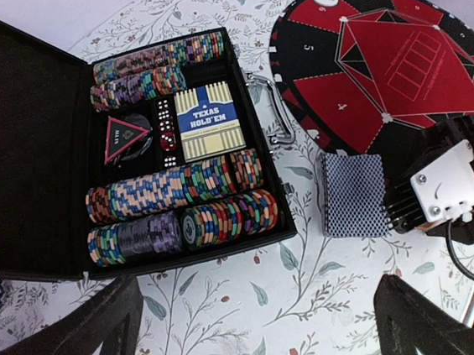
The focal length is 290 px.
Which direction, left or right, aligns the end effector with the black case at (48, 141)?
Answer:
left
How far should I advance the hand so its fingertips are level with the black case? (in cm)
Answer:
17.6 cm
